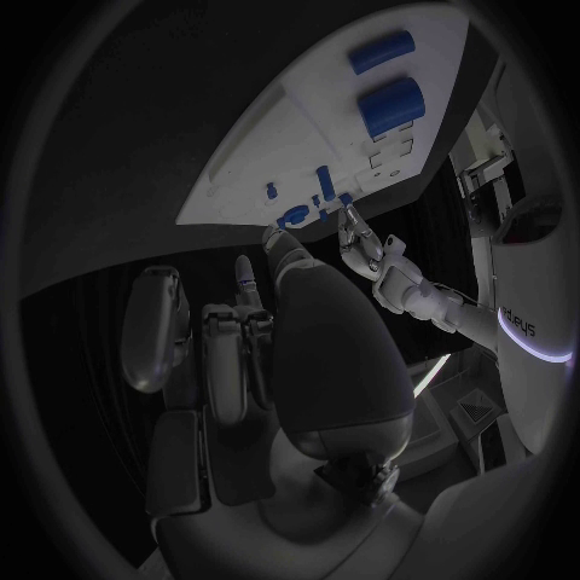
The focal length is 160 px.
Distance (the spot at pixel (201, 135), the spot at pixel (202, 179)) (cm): 4.9
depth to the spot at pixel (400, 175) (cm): 28.0
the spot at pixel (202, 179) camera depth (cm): 15.9
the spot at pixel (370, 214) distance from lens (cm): 62.3
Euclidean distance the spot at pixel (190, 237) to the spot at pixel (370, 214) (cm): 67.7
